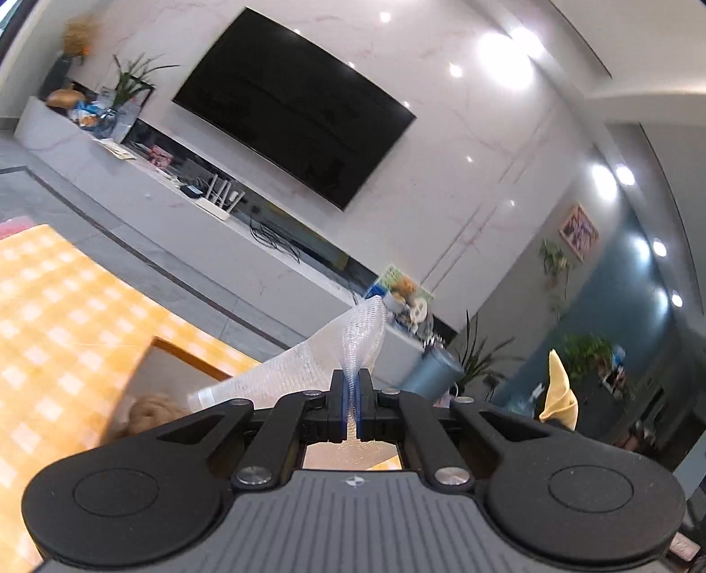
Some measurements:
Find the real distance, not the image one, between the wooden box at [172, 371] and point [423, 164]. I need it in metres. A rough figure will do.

around 1.8m

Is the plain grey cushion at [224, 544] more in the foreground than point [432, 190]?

no plain grey cushion in view

